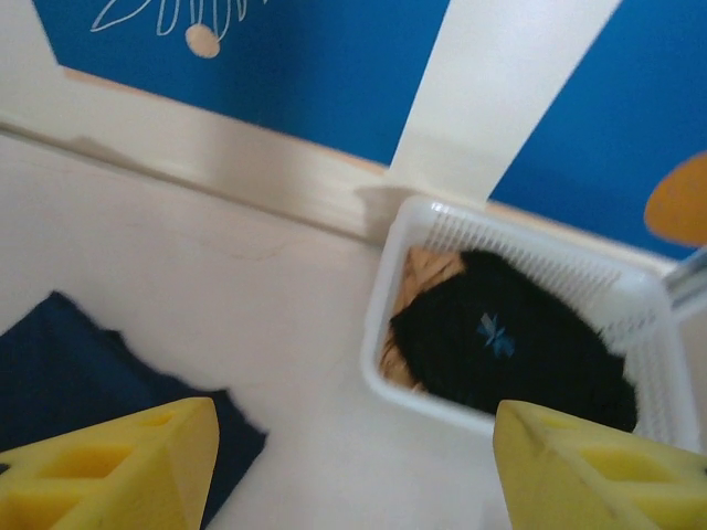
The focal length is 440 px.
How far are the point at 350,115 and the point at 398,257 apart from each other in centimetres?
16.6

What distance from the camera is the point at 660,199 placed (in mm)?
469

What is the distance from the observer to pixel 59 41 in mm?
484

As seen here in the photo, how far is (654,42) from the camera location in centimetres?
35.2

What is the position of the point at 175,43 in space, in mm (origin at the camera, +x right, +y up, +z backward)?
(-186, 234, -454)

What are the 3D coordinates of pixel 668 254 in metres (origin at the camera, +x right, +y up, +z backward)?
(0.389, 0.013, -0.527)

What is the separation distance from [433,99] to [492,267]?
0.740 ft

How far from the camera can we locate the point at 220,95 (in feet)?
1.619

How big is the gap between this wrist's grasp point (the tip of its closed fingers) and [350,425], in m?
0.408

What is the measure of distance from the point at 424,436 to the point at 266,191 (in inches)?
14.74

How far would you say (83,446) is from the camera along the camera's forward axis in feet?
0.233

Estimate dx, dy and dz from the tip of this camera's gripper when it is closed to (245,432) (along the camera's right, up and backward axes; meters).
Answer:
(-0.111, -0.140, -0.354)

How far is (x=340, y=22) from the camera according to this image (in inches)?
15.68

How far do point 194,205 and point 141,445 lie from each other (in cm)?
56.6

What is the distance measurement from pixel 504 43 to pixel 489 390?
1.111 feet

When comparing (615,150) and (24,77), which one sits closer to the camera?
(615,150)

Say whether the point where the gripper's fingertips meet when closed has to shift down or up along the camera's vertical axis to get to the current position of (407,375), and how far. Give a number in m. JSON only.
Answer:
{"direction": "down", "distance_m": 0.088}

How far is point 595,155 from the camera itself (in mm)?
445

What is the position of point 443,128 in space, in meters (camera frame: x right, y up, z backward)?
(0.098, 0.146, -0.463)

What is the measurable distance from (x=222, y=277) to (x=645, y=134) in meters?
0.485

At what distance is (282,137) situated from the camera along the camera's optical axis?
523 millimetres

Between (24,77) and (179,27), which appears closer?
(179,27)

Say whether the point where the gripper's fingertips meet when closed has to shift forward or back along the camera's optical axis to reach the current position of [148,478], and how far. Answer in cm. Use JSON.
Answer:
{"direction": "back", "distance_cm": 2.9}

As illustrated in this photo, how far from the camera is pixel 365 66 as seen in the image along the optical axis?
427 millimetres
